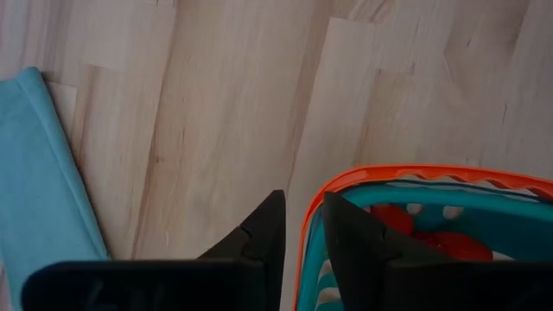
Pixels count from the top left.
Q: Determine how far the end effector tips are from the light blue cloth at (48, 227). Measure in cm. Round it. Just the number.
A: 30
